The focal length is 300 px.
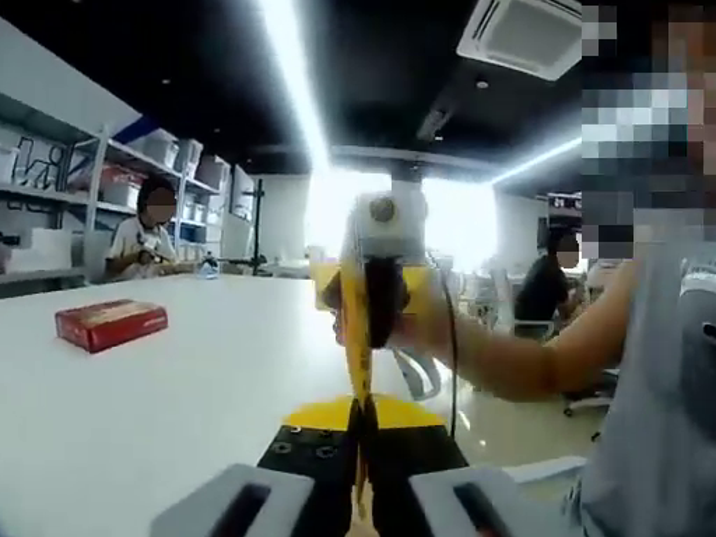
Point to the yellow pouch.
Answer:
(357, 390)

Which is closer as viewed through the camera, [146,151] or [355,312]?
[355,312]

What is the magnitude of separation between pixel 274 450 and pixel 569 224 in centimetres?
274.5

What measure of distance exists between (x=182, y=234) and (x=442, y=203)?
13.167ft

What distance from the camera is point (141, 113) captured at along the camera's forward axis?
2792 millimetres

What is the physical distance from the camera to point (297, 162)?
15.657ft

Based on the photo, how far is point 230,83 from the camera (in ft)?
8.749

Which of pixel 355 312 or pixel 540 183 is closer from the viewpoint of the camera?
pixel 355 312

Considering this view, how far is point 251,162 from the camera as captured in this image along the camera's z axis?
4.799 metres

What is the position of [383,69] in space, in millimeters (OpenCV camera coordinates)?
(232, -1959, 2436)

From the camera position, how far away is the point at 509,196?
4628mm

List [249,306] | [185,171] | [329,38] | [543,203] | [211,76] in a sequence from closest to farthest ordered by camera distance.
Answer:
[249,306] → [329,38] → [211,76] → [185,171] → [543,203]

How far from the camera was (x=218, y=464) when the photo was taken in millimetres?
201

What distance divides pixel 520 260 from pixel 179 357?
5.156 meters

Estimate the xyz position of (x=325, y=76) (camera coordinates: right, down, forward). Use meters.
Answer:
(-0.370, -2.010, 2.629)

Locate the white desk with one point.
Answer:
[101,411]

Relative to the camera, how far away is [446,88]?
2.599m

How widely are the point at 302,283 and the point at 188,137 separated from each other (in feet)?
11.460

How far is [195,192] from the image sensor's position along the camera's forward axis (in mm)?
3742
